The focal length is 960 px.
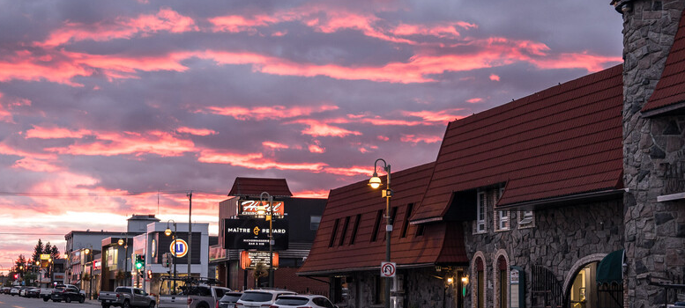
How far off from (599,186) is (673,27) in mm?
5112

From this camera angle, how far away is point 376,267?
4541cm

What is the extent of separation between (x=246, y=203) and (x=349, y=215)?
21209 millimetres

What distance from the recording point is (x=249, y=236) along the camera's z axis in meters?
63.8

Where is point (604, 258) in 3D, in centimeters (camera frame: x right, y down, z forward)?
(807, 322, 2930)

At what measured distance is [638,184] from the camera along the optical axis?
26.6m

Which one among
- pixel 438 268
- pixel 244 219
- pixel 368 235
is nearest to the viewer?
pixel 438 268

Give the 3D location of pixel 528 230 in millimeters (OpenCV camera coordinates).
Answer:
(6754, 2769, 34591)

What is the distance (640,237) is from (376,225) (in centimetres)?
2280

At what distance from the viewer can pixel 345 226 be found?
53.2m

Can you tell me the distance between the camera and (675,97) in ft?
81.9

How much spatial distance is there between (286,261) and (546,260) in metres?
47.0

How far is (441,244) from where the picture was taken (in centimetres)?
3921

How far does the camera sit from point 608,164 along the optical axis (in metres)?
28.7

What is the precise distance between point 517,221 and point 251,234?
31339 millimetres

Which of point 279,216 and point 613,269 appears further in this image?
point 279,216

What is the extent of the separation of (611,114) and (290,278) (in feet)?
159

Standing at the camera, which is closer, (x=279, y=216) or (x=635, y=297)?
(x=635, y=297)

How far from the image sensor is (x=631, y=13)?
2690 cm

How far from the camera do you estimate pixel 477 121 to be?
39.5m

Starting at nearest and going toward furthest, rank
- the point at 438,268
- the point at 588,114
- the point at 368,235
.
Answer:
the point at 588,114
the point at 438,268
the point at 368,235

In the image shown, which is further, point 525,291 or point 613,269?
point 525,291

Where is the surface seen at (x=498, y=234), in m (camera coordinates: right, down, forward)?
(6.02, 3.11, 36.77)
